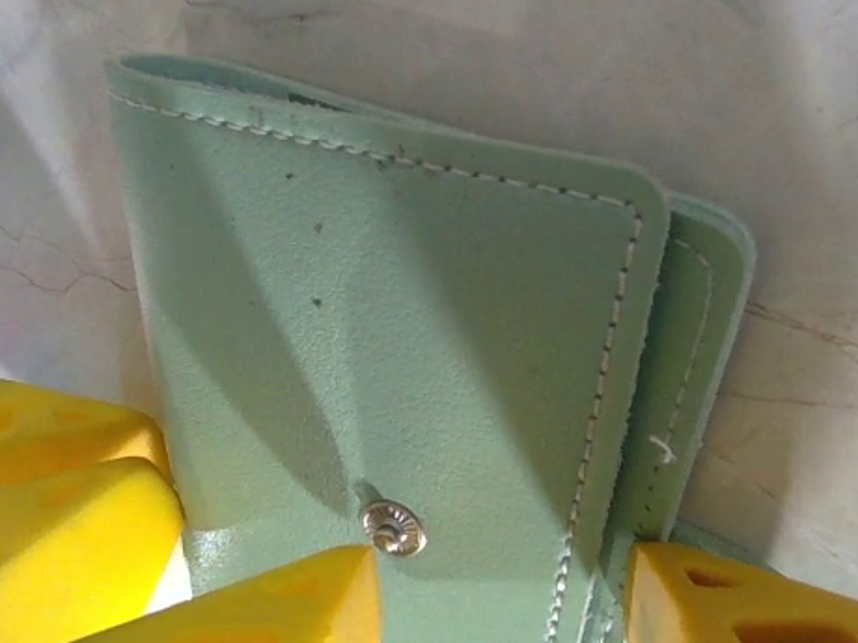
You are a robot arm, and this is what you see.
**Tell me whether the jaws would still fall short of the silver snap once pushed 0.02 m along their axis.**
no

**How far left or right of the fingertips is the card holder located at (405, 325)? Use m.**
left: 0.011 m

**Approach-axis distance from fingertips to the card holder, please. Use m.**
0.008 m

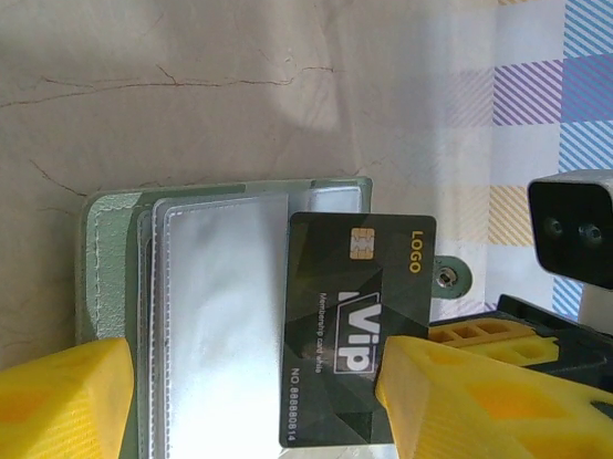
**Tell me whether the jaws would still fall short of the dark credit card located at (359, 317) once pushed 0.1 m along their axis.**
no

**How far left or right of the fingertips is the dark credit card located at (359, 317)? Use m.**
right: 0.036 m

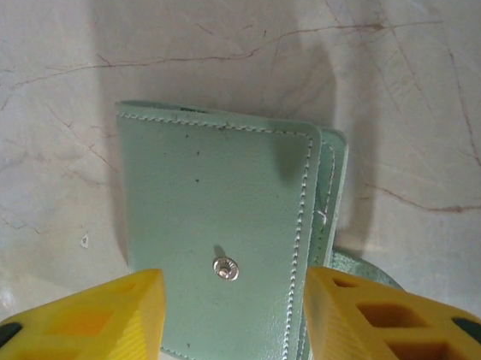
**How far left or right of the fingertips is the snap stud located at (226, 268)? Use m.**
left: 0.002 m

